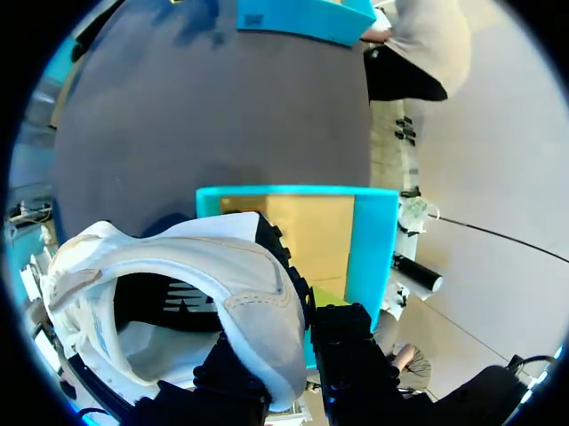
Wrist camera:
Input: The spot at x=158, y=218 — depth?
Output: 308 mm
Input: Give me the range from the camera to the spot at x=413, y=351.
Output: 802 mm
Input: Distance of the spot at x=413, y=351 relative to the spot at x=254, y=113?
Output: 1448 mm
